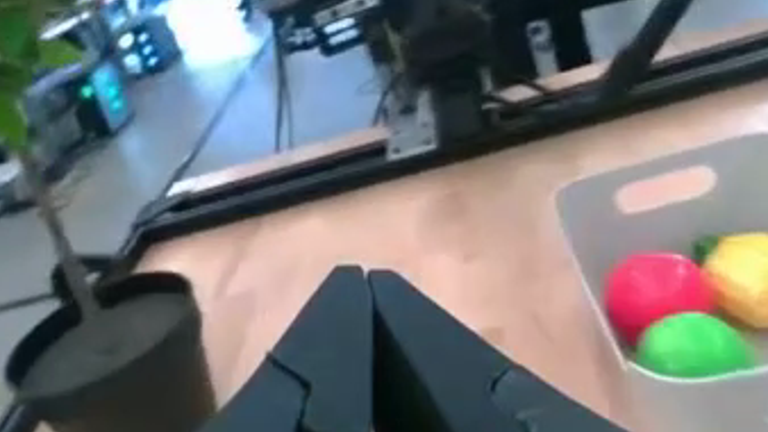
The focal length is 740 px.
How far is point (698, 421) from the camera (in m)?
0.279
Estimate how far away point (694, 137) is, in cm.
61.4
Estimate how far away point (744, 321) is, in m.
0.380
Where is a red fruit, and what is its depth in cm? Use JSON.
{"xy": [655, 289], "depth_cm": 38.3}
